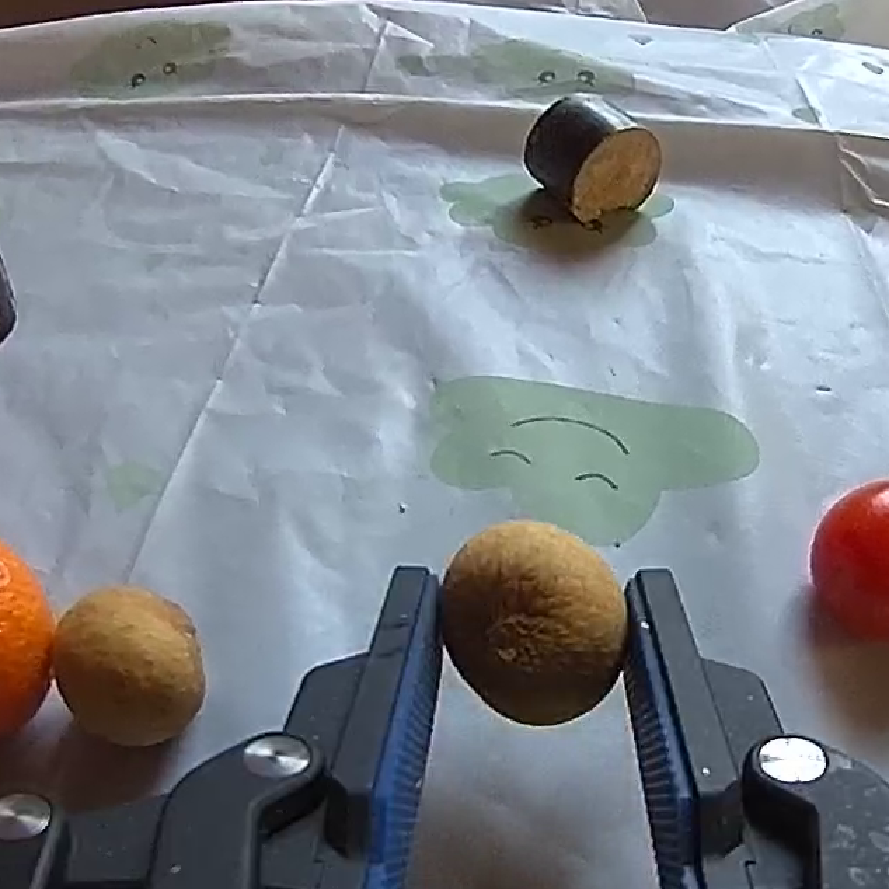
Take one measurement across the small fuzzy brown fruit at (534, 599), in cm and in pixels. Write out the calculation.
Physical size ≈ 2.8 cm
Opposite edges: (534, 522), (534, 727)
Size in pixels = 727 − 522 = 205 px
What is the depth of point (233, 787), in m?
0.073
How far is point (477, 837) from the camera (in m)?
0.114
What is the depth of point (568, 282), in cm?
22.6
